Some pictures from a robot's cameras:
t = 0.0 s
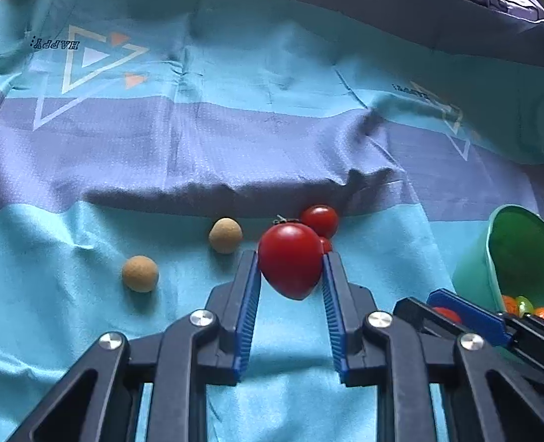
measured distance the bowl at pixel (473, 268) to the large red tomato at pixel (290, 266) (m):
0.195
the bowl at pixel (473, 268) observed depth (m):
0.219
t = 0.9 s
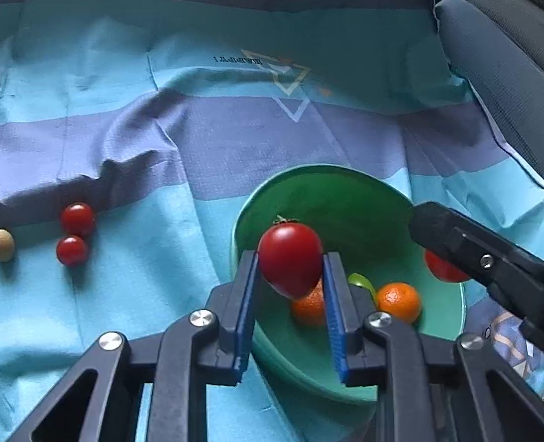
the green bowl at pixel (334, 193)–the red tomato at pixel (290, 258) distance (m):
0.184
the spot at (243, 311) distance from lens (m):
0.086
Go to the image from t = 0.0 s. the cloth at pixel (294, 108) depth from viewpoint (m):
0.355
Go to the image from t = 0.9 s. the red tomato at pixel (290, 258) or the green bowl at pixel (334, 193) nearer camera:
red tomato
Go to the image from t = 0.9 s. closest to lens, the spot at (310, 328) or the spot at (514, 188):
spot at (310, 328)
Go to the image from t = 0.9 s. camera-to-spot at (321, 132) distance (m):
0.417
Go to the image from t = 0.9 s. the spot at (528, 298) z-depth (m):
0.059
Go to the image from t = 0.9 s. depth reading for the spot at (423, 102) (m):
0.545
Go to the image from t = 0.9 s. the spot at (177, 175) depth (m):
0.263
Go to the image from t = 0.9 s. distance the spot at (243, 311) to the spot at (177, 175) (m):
0.204
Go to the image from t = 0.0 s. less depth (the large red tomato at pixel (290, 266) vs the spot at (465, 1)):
large red tomato at pixel (290, 266)
